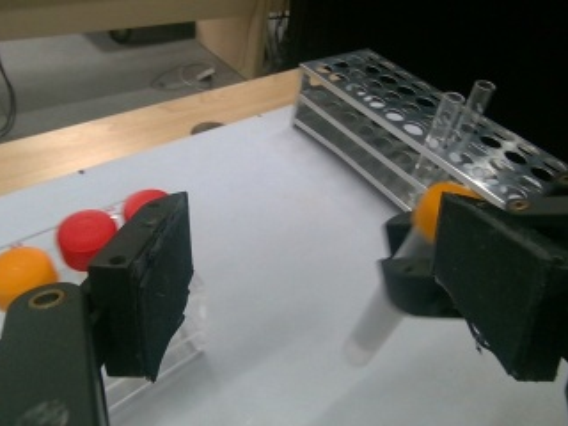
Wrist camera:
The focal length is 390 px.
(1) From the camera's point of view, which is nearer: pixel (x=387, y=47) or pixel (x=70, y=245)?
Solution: Pixel (x=70, y=245).
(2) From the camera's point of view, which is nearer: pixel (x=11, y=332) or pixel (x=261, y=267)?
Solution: Pixel (x=11, y=332).
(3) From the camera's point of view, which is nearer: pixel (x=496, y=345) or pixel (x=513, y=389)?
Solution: Pixel (x=496, y=345).
